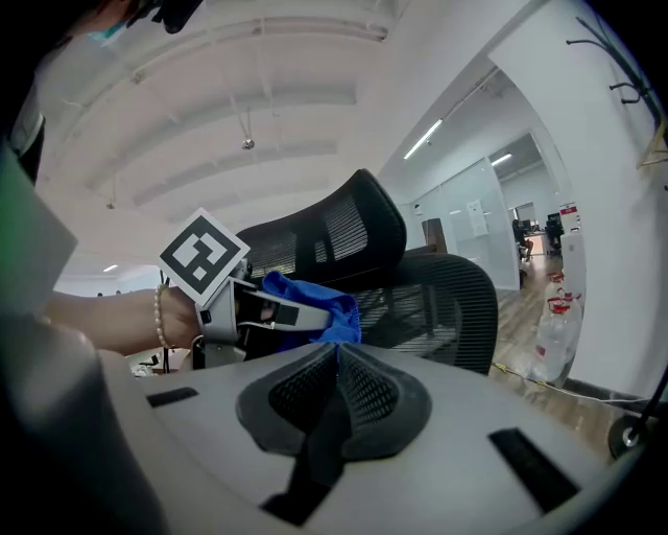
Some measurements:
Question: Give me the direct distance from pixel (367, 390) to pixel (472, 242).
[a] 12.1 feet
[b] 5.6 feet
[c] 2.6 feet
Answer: a

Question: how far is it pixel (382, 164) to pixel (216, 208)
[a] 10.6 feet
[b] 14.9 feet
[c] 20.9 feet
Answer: b

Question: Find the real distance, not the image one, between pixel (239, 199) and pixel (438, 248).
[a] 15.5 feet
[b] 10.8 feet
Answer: a

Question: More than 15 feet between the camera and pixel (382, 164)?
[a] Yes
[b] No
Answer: b

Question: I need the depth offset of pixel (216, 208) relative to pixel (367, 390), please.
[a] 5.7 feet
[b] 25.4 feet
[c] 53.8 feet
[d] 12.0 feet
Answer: d

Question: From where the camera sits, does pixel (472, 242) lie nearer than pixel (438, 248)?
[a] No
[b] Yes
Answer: a

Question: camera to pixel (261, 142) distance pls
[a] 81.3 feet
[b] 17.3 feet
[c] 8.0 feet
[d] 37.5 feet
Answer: c

